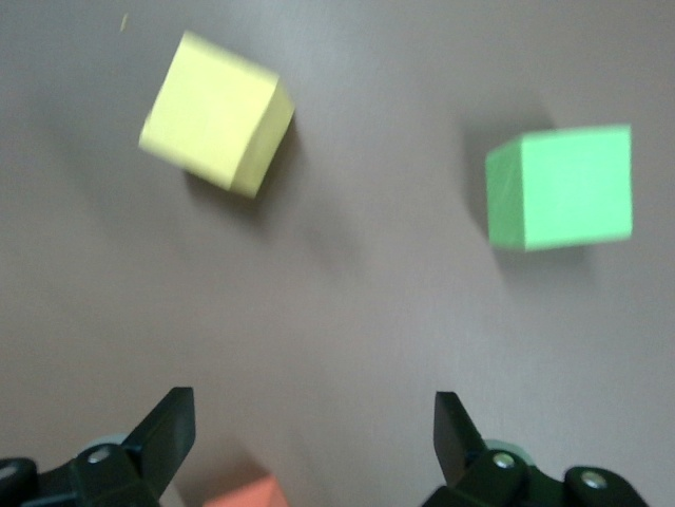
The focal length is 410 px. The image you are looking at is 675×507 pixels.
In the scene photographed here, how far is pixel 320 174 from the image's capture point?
0.29 meters

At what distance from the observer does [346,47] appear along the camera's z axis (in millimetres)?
282

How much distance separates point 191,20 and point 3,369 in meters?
0.29

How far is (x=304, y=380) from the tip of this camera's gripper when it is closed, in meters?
0.13

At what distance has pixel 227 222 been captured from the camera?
29.1cm

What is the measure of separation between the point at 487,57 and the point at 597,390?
24.6cm

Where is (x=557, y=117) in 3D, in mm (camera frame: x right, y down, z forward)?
(150, -97, 280)

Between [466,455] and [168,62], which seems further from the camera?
[168,62]

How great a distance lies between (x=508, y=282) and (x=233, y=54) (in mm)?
251

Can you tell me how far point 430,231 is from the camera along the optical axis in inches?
11.29

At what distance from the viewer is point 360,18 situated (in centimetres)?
28.1

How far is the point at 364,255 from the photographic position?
28.9 cm

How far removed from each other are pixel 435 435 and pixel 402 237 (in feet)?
0.53

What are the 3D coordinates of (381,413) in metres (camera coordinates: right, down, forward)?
(0.029, 0.112, 0.294)

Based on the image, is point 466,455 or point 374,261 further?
point 374,261

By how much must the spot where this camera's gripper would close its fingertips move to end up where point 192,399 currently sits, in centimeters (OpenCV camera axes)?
(-4.5, -1.0, -1.3)

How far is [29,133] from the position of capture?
0.29 m

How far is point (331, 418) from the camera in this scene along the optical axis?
11.62 inches

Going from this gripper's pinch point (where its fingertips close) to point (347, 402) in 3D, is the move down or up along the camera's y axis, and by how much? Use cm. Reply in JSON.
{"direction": "down", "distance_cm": 4.2}

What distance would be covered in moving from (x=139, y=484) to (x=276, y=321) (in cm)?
20.6

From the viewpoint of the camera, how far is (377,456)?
295 millimetres

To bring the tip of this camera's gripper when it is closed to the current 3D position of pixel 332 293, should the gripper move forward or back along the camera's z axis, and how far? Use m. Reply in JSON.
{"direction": "forward", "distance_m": 0.127}

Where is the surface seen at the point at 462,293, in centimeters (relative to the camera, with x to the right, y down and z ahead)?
(8.6, 2.5, 28.8)

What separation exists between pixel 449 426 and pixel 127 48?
1.040ft

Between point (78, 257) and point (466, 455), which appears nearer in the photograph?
point (466, 455)
